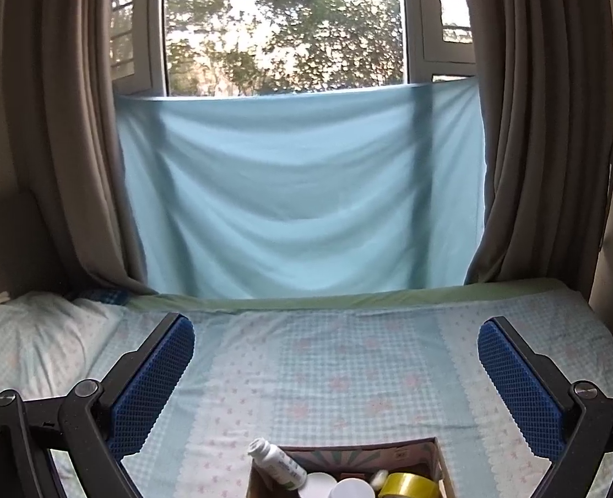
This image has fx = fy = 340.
Input: Give me the depth of pixel column 114, row 306. Round it. Answer in a sentence.
Output: The z-distance from the camera to pixel column 114, row 306 is 1.00 metres.
Input: what depth is pixel column 548, row 385 at
Round it. Answer in a sentence.
Output: The distance from the camera to pixel column 548, row 385 is 0.07 metres.
Input: Work out how far pixel column 471, row 416 is from the camera's viewpoint. Round it. Answer in a sentence.
Output: Pixel column 471, row 416 appears at a camera distance of 0.60 metres.
Input: how far pixel column 114, row 306 from pixel column 103, row 189
Round it. Answer in a sentence.
Output: The Euclidean distance from pixel column 114, row 306 to pixel column 103, row 189 measures 0.38 metres.
Input: I'm trying to figure out if pixel column 162, row 287 or pixel column 103, row 189 is closer to the camera. Which? Answer in a sentence.
Output: Pixel column 162, row 287 and pixel column 103, row 189 differ in depth, and the closer of them is pixel column 103, row 189.
Input: How much is the distance from pixel column 548, row 385 to pixel column 162, row 287? Round it. Answer in a sentence.
Output: Going straight from pixel column 548, row 385 to pixel column 162, row 287 covers 1.50 metres.
Input: Report the depth value at pixel column 368, row 222. Round it. Answer in a sentence.
Output: In this image, the depth of pixel column 368, row 222 is roughly 1.17 metres.
